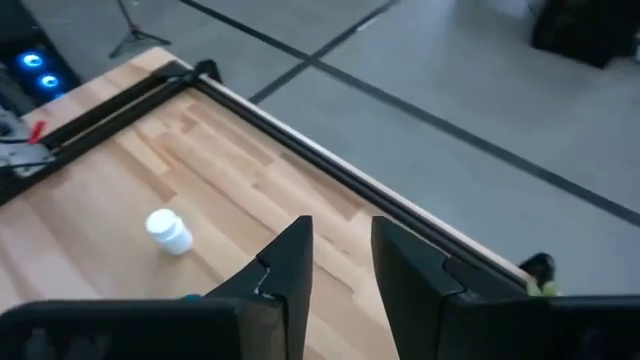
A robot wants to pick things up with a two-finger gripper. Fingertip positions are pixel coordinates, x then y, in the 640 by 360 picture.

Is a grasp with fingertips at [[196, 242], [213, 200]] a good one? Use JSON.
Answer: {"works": false, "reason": "misses"}

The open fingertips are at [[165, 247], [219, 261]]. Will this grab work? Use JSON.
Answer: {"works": false, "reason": "finger_hits_object"}

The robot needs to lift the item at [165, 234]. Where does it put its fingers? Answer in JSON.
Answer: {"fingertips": [[150, 246], [188, 217]]}

